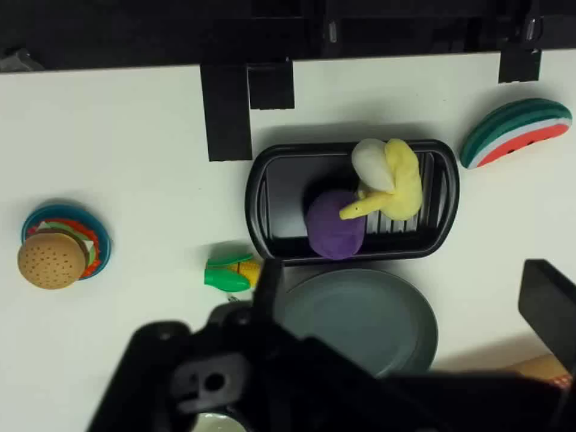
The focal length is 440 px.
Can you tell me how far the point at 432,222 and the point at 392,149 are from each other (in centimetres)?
14.4

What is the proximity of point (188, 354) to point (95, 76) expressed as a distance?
0.448 metres

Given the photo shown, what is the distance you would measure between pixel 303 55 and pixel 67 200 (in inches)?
12.45

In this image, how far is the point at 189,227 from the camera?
0.546m

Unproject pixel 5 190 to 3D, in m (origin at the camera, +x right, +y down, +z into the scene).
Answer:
(-0.318, -0.029, 0.519)

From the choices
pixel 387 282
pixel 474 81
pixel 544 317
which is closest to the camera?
pixel 544 317

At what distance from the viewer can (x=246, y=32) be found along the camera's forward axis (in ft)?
1.517

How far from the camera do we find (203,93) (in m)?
0.488

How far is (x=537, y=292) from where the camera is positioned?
0.141 metres

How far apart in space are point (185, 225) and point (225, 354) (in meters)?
0.447

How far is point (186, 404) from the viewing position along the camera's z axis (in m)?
0.110

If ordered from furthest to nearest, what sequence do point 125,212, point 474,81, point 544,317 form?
point 125,212, point 474,81, point 544,317

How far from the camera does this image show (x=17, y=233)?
0.539 metres

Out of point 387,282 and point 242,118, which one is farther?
point 387,282

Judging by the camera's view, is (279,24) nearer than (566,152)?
Yes

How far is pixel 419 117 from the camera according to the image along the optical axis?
50.9 cm

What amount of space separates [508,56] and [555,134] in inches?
4.15

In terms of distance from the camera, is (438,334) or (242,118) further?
(438,334)

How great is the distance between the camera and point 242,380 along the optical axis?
0.382 ft

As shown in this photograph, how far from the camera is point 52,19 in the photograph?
832mm

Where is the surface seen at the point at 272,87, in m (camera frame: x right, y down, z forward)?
(-0.016, -0.142, 0.489)

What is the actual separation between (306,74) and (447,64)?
0.160m

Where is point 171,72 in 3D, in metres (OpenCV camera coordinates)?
(-0.123, -0.153, 0.479)
